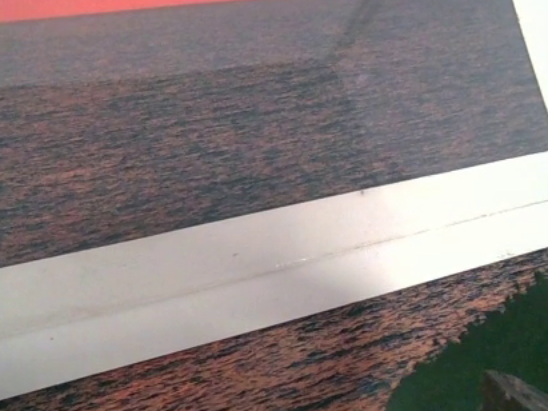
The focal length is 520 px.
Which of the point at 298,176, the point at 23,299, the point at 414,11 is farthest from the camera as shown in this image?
the point at 414,11

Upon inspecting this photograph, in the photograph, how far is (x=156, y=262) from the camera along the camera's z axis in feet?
0.374

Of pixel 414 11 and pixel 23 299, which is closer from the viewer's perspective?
pixel 23 299

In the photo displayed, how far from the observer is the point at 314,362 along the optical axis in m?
0.122

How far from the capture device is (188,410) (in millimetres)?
110

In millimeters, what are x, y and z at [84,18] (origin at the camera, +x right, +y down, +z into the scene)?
(-44, -44, 118)

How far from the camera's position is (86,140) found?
0.113 meters

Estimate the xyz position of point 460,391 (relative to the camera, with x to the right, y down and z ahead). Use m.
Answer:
(0.046, 0.046, 0.132)

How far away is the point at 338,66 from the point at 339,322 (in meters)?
0.065

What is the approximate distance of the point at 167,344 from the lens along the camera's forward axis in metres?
0.111

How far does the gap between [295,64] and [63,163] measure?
0.203ft

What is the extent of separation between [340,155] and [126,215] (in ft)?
0.180

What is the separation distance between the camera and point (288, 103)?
131 millimetres

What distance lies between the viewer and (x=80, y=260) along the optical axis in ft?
0.356

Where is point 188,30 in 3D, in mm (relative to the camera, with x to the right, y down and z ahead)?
(-21, -42, 126)

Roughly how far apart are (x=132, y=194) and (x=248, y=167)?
2.8 centimetres

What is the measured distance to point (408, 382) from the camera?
12.8 cm

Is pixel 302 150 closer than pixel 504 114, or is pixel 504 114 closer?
pixel 302 150

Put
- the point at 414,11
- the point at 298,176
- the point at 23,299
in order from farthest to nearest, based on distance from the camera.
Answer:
the point at 414,11, the point at 298,176, the point at 23,299

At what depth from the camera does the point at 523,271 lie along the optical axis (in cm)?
14.5

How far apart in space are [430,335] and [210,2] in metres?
0.099

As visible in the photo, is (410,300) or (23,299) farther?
(410,300)

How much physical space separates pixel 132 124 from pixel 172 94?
0.040ft
